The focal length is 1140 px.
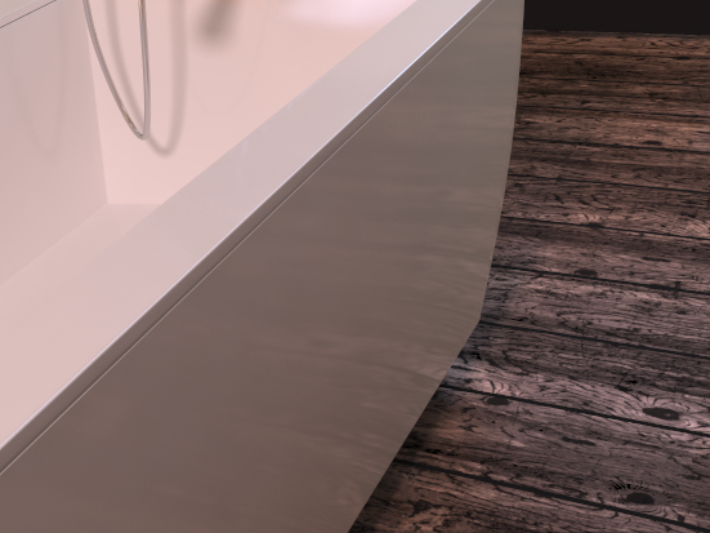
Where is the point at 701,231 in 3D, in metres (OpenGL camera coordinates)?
(0.68, 0.07, -2.33)

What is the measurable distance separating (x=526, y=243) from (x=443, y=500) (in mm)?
788

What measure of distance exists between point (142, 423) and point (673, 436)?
1.09m

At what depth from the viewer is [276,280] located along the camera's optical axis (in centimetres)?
109

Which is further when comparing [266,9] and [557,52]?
[557,52]

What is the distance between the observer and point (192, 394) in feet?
3.20

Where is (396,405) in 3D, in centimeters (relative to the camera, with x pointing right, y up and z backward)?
(5, -19, -156)

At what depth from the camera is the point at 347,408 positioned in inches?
53.4

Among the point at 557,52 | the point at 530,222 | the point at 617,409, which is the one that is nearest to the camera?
the point at 617,409

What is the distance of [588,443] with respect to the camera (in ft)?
5.82

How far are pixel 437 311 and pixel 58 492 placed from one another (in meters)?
0.89

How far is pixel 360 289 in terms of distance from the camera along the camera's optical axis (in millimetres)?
1309

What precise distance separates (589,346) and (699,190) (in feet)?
2.16

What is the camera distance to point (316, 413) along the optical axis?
4.13 ft

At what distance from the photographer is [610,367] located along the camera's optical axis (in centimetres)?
194

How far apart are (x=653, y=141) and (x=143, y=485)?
81.0 inches

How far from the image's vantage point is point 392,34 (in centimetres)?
145

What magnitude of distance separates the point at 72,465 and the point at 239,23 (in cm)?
111

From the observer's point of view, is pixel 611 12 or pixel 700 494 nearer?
pixel 700 494

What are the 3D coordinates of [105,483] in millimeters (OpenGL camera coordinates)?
(-193, -167, -870)

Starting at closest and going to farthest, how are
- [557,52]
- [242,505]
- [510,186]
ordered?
[242,505]
[510,186]
[557,52]

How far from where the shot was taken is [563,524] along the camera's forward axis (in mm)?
1628

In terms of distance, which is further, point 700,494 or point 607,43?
point 607,43
